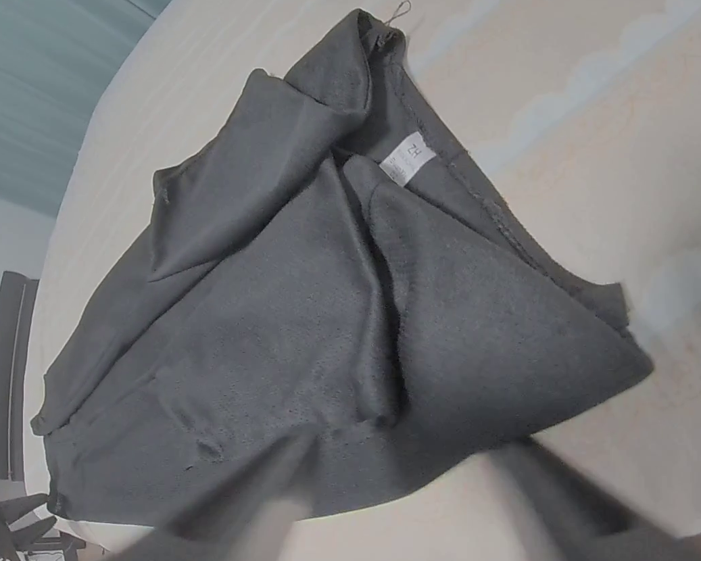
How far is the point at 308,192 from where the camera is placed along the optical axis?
6.00 inches

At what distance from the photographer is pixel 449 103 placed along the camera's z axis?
0.134 meters

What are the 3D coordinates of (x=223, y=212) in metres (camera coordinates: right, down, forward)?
(-0.070, -0.036, 0.187)

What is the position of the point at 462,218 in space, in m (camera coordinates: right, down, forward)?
(0.038, -0.021, 0.115)

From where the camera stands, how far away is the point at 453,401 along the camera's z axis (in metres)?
0.115

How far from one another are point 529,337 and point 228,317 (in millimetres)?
156

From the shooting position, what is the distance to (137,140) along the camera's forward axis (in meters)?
0.437

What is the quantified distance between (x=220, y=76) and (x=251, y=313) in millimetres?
263

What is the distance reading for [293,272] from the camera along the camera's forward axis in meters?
0.146

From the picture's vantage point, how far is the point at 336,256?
0.436ft

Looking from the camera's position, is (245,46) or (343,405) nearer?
(343,405)

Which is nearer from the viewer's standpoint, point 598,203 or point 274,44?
point 598,203

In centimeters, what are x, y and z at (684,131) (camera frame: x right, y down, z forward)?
(10.4, -4.5, 7.5)

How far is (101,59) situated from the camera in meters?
1.286

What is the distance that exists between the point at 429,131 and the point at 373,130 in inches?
1.09

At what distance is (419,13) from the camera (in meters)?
0.159

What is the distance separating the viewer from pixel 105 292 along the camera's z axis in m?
0.345

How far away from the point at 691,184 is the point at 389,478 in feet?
0.460

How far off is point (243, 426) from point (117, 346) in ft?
0.646

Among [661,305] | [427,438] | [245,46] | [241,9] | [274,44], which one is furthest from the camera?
[241,9]

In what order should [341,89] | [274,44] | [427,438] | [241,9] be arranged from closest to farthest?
[427,438] < [341,89] < [274,44] < [241,9]

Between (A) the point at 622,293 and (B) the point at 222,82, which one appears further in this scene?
(B) the point at 222,82
